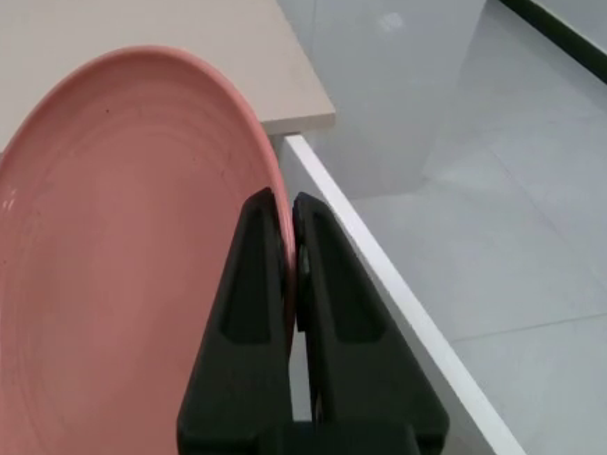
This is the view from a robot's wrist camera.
### Less than 2.9 inches from the camera: is that where the spot at pixel (123,423) is?
no

### Less than 5 inches from the camera: is that where the pink plate at (103,246) is?
no

### Less than 30 inches from the camera: is that where the spot at pixel (209,48) is?
yes

### Less than 10 inches from the camera: is that where the spot at pixel (267,49) is?
no

### Less than 80 inches from the camera: is that where the spot at pixel (316,13) is?
yes

### Less than 40 inches from the camera: is that where the spot at pixel (259,29) is?
yes

### What's the distance to the spot at pixel (582,284) from the camera position? Use inches. Use a full sentence.
In camera coordinates, the spot at pixel (582,284) has a depth of 49.5 inches.

### How far does the spot at pixel (267,49) sit from the pink plate at (103,246)? Use inches. Use a full sentence.
As the crow flies, the pink plate at (103,246) to the spot at pixel (267,49) is 15.8 inches.

